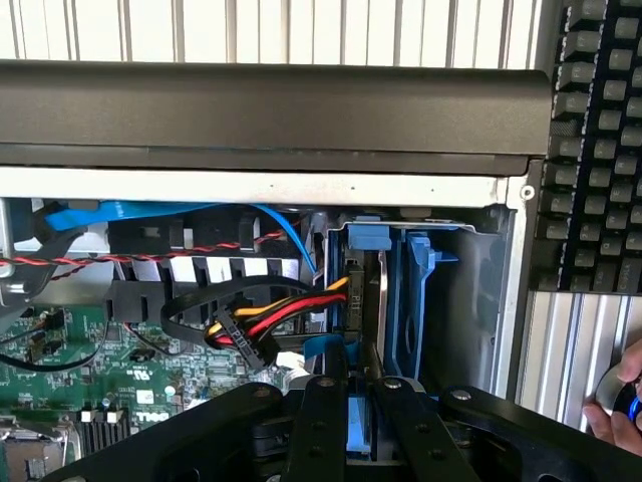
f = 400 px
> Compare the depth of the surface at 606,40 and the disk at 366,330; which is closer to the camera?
the disk at 366,330
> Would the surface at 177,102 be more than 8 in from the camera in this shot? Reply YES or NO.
NO
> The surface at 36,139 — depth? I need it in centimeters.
approximately 13.6 cm
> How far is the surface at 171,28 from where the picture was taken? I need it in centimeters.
approximately 29.6 cm
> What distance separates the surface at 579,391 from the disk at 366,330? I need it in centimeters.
approximately 28.5 cm
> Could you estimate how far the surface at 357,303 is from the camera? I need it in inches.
approximately 6.5 in
